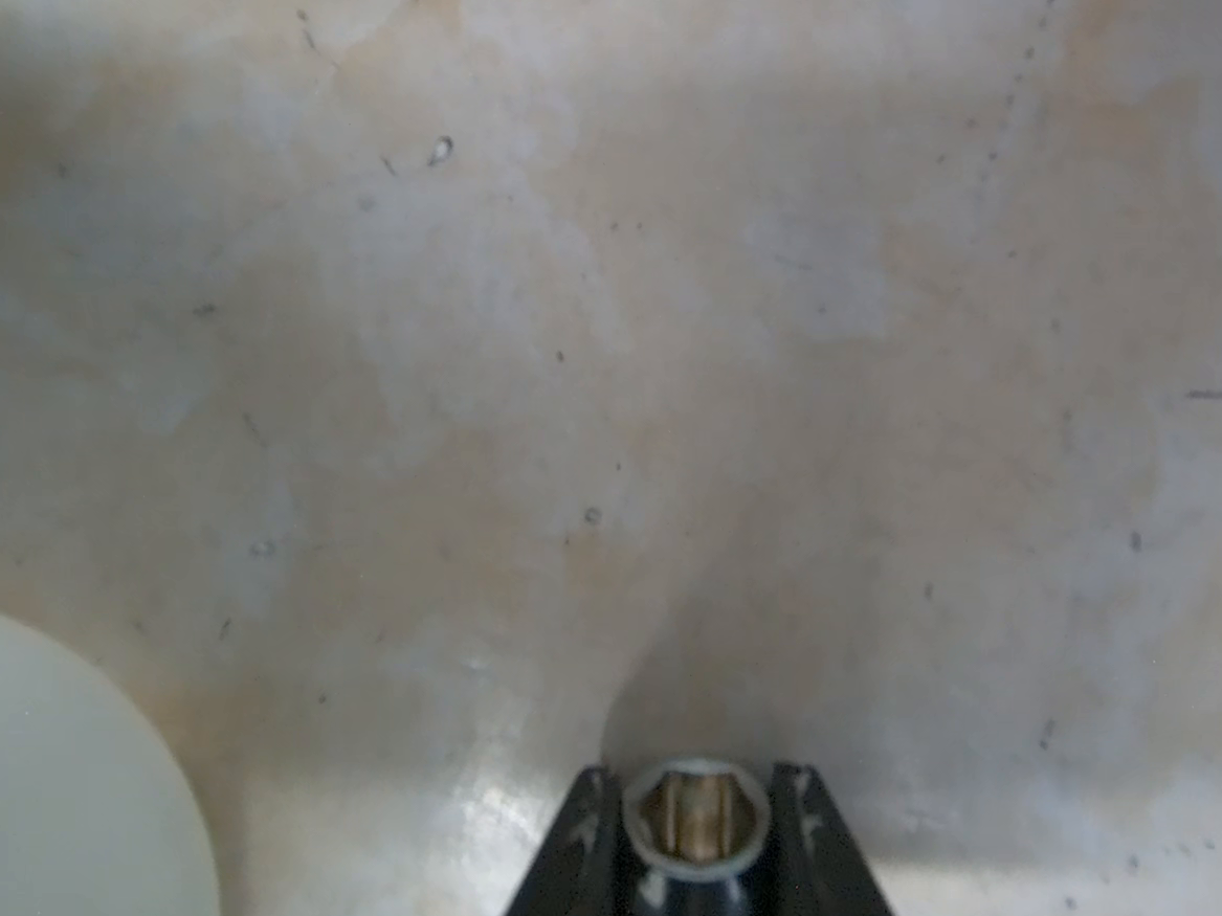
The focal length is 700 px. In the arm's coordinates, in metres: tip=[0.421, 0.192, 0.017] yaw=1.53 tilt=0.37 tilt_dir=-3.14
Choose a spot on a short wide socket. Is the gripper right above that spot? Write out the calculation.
Short wide socket: pixel (725, 902)
Where the gripper would land: (676, 808)
Offset right in the picture ≈ 0.005 m
Offset up in the picture ≈ 0.003 m
Picture right, in the arm's axes = (cos(yaw), sin(yaw)) = (cos(1.53), sin(1.53)) = (0.041, 0.999)
Picture up, in the arm's axes = (-sin(yaw), cos(yaw)) = (-0.999, 0.041)
Move = offset right · picture right + offset up · picture up = 0.005 · (0.041, 0.999) + 0.003 · (-0.999, 0.041) = (-0.003, 0.005) m
New position = tip + move = (0.421, 0.192) + (-0.003, 0.005) = (0.418, 0.197) m
Distance to move = √((-0.003)² + 0.005²) = 0.006 m
Lined up (within 0.02 m)? 0.006 < 0.02, so yes
